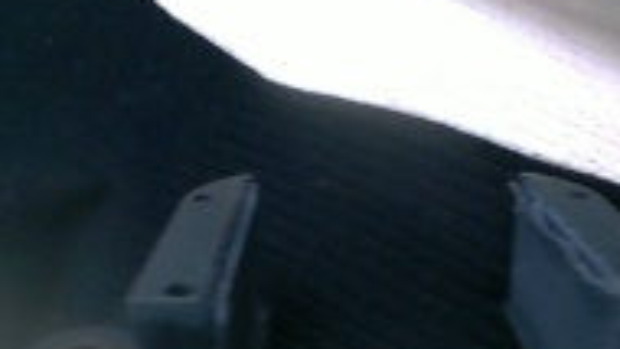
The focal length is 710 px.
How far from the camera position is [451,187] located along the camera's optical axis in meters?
0.102

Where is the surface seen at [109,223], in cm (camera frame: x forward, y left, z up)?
(12.6, 3.5, -0.9)

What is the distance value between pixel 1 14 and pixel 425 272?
5.45 inches

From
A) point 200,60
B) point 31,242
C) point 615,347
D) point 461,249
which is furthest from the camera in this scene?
point 200,60

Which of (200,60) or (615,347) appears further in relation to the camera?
(200,60)

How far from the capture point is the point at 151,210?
12.5 centimetres

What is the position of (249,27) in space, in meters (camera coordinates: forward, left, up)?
(0.156, 0.013, 0.032)

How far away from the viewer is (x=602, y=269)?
0.230 feet

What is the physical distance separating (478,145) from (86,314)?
70 millimetres

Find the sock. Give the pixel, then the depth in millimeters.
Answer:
[40, 125], 157 millimeters

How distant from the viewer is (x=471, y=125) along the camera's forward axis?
126 mm

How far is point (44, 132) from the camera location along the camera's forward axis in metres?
0.155

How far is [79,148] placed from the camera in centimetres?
14.6

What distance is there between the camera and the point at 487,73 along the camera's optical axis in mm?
130

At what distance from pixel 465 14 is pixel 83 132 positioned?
8.1 centimetres

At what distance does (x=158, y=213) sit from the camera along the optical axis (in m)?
0.123

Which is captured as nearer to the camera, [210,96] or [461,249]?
[461,249]
